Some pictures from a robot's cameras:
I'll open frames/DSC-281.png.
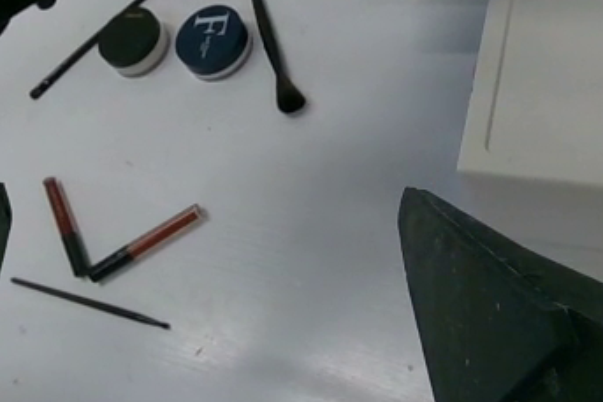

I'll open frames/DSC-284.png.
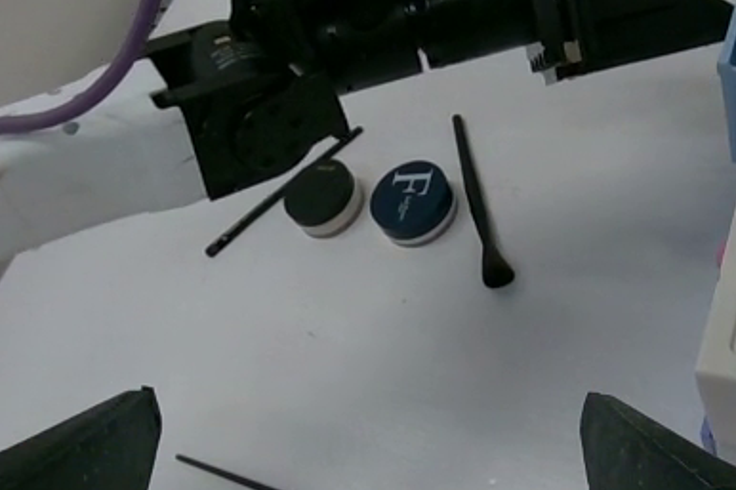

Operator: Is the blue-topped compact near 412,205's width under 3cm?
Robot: No.
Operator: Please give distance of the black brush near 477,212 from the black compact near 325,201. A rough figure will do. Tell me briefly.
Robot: Just about 13cm.
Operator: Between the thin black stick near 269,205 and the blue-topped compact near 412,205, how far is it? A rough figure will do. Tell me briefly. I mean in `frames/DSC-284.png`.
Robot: roughly 16cm
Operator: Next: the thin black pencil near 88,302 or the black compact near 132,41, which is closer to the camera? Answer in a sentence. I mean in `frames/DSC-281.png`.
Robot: The thin black pencil sits closer.
